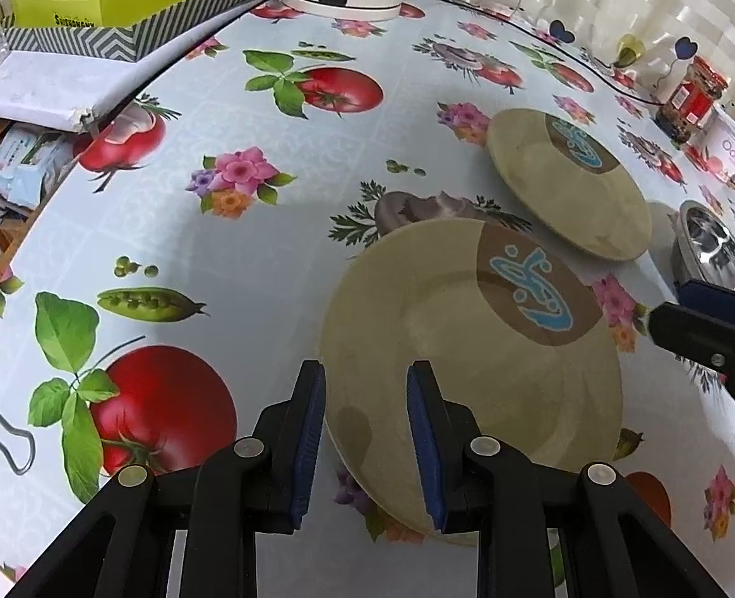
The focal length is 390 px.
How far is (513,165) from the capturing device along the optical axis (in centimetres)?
23.4

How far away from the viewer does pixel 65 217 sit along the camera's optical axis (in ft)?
0.552

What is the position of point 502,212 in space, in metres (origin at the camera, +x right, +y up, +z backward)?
(0.084, 0.053, -0.229)

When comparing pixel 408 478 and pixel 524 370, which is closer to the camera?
pixel 408 478

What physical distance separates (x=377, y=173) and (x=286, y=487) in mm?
190

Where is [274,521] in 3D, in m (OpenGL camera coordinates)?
(-0.018, -0.045, -0.068)

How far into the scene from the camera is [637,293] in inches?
8.78

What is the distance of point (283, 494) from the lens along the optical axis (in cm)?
7.0

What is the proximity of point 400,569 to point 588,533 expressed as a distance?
99 mm

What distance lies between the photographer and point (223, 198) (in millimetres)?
194

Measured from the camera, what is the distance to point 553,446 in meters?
0.151

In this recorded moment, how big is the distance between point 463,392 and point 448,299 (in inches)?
1.67

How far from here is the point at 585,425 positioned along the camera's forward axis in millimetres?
154

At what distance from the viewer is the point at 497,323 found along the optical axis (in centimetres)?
17.4

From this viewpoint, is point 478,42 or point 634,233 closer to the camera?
point 634,233

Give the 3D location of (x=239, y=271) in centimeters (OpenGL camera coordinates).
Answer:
(-6.1, 1.3, -17.7)

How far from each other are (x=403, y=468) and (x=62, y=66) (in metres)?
0.427

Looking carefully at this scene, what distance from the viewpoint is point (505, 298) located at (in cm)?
17.9

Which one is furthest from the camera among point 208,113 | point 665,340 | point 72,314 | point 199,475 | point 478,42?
point 478,42

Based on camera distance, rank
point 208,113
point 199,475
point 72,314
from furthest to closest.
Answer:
point 208,113 > point 72,314 > point 199,475

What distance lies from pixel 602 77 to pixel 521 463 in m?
0.601

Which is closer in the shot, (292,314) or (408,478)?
(408,478)

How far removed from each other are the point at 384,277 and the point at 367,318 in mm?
21
